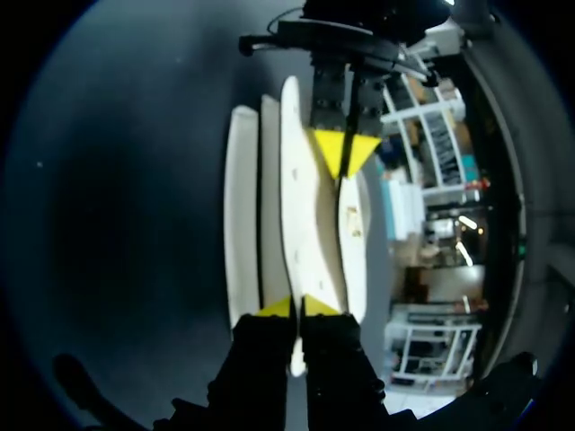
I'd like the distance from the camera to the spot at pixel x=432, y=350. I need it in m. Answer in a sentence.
The distance between the lens and the spot at pixel x=432, y=350 is 2.318 metres.
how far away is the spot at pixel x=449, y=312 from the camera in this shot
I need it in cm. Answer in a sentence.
The range from the camera to the spot at pixel x=449, y=312 is 218.6 centimetres.
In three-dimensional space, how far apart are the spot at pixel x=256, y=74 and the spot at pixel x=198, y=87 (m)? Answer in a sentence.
The distance from the spot at pixel x=256, y=74 to the spot at pixel x=198, y=87 is 0.082 metres.
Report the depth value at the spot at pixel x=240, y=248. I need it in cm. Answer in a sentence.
The z-distance from the camera to the spot at pixel x=240, y=248 is 13.1 centimetres.
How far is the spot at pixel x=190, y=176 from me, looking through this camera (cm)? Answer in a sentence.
Measured from the camera, the spot at pixel x=190, y=176 is 11.1 centimetres away.
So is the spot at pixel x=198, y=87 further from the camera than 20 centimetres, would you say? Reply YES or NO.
NO
